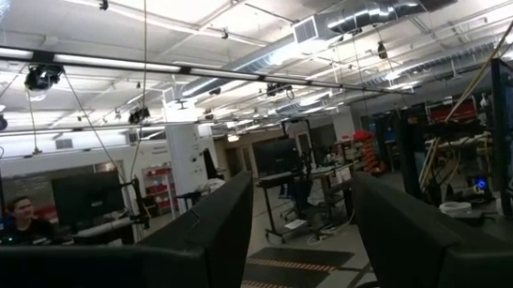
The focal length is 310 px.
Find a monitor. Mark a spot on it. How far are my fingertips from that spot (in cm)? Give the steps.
Where the fingertips would meet: at (304, 184), depth ≈ 11.0 cm
Monitor: at (87, 193), depth ≈ 275.8 cm
Forward = object depth − fingertip depth = 275.8 − 11.0 = 264.8 cm
Right of the fingertips ≈ -173.9 cm
Down from the fingertips ≈ 55.1 cm
Straight-line distance = √(forward² + right² + down²) = √(264.8² + (-173.9)² + 55.1²) = 321.6 cm
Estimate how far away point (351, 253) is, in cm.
333.3
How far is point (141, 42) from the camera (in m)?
3.674
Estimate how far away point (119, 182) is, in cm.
306.1
